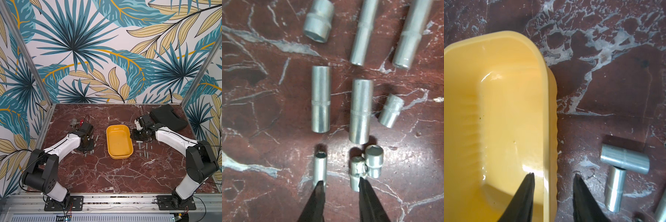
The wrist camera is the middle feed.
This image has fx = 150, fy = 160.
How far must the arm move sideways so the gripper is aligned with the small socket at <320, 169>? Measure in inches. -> Something like 0.8 inches left.
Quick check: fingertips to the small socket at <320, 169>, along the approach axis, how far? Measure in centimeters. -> About 2.8 centimeters along the axis.
